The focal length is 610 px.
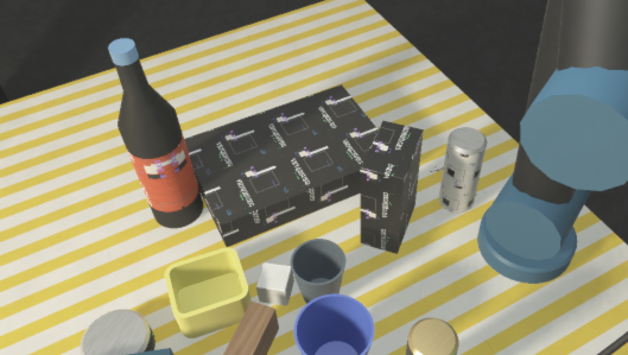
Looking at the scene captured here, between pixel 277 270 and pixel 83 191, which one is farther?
pixel 83 191

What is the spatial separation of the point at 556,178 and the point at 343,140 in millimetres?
445

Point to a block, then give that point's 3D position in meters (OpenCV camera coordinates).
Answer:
[251,344], at (-0.075, 0.200, 0.724)

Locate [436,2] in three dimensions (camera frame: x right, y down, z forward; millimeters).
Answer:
(521, -742, 2563)

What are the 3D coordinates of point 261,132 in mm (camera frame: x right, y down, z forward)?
(-82, -71, 964)

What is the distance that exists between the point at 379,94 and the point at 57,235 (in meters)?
0.581

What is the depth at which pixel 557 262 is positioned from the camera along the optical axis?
2.605 ft

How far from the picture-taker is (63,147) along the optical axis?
1044 millimetres

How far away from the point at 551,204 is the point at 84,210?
0.679m

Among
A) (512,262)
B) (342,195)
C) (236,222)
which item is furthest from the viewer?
(342,195)

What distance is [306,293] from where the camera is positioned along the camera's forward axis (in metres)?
0.777

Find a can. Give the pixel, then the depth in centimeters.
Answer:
(462,169), 82.8 centimeters

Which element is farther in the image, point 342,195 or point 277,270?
point 342,195

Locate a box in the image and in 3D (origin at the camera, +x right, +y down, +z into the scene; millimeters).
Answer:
(389, 185), at (96, 10, 759)

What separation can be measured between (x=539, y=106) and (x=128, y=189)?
2.233 ft

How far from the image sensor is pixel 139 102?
2.482ft

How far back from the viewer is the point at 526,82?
2.188 metres

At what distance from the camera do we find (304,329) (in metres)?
0.719

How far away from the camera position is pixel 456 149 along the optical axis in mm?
811

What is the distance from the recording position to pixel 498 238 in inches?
31.30
